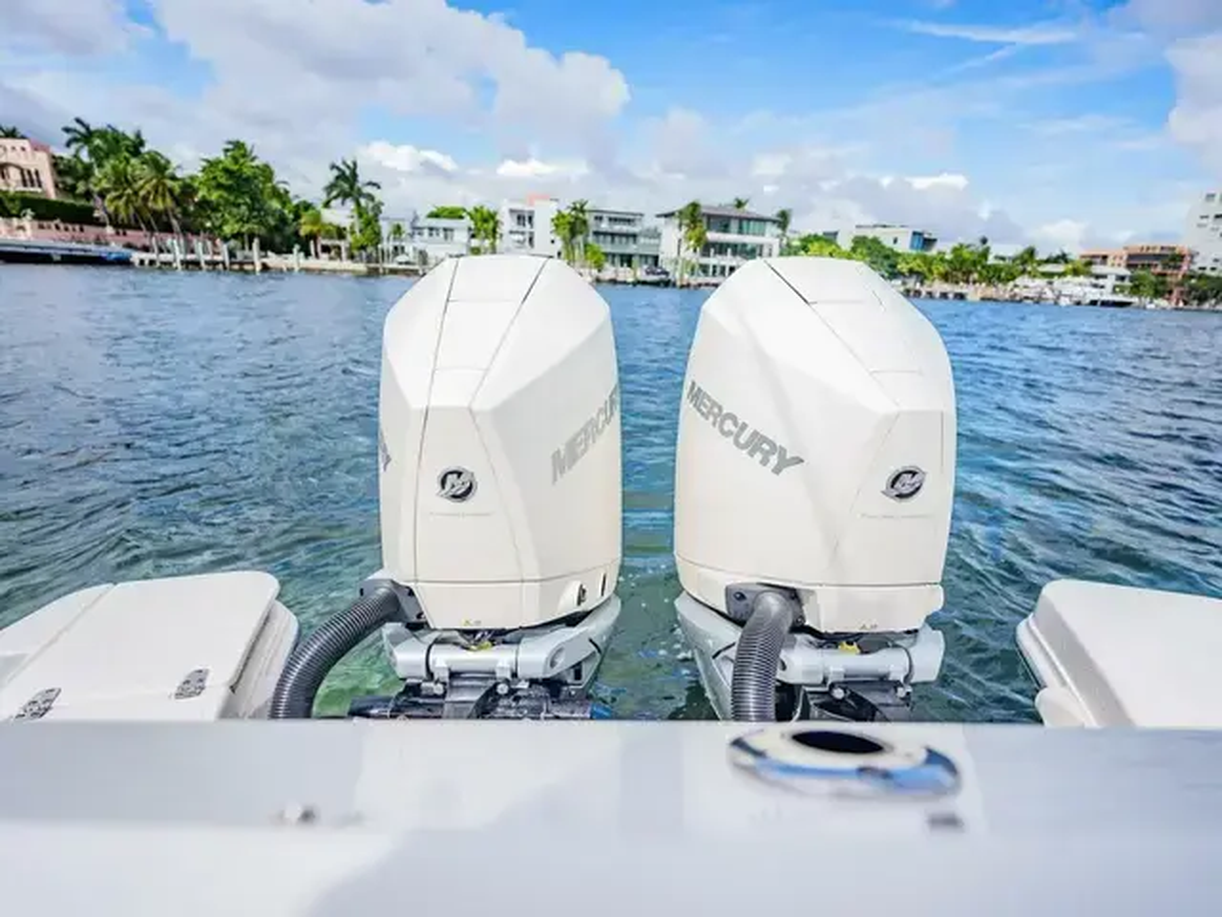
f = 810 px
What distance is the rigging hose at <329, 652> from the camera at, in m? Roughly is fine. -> Around 1.87m
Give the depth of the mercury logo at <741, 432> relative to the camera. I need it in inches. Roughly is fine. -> Around 77in
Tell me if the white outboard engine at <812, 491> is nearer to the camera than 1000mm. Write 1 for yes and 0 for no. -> 0
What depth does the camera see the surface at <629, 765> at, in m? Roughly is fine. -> Around 1.68m
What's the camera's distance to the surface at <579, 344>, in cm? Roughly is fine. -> Around 193cm
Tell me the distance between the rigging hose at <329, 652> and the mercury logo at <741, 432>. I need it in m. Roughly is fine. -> Around 1.09m
